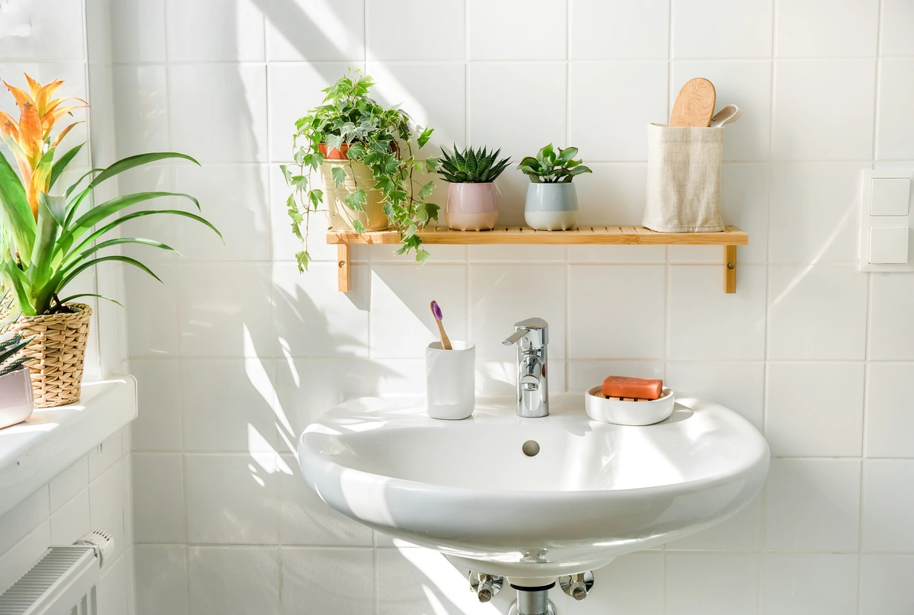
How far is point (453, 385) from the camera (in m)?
1.32
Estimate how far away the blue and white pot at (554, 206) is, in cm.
129.2
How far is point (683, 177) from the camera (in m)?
1.27
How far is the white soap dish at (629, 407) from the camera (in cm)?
128.9
